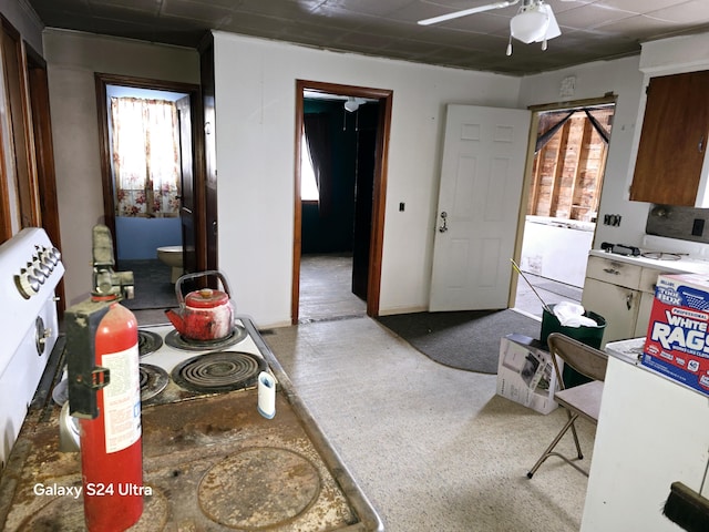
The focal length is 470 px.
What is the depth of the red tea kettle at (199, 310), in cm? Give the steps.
Edge pixels: (200, 271), (200, 342)
Real span ~ 22.6 cm
Span in the image = 342 - 271 = 71 px
Depth = focal length * real span / span in the image = 470 * 22.6 / 71 = 149.6 cm
